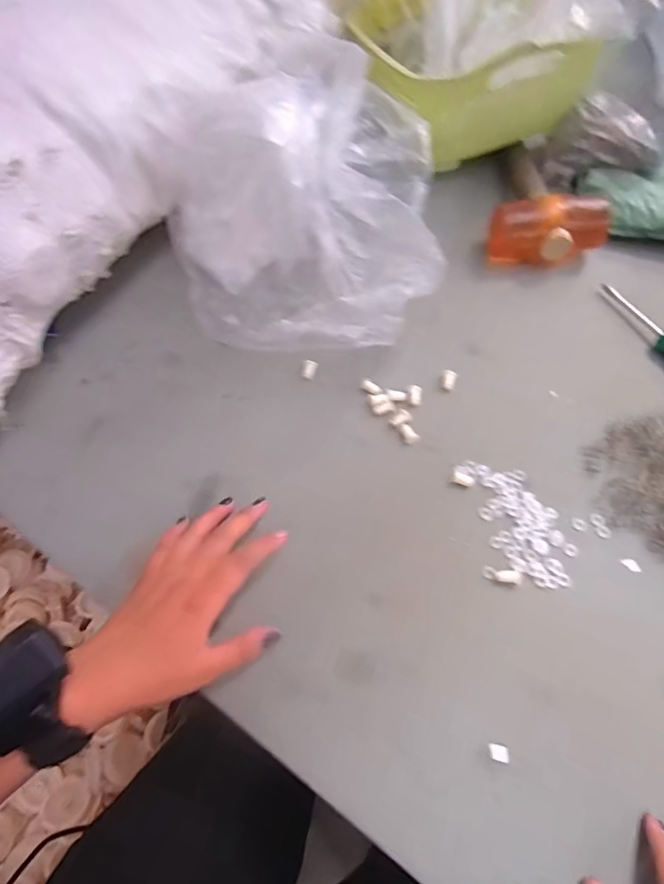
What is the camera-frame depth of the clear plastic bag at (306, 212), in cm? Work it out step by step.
Edge pixels: (312, 34), (312, 346)
Real size across the view: about 27.6 cm
Apparent size = 346 - 34 = 312 px
Focal length: about 470 px
Distance from the camera = focal length * real size / apparent size = 470 * 27.6 / 312 = 41.6 cm
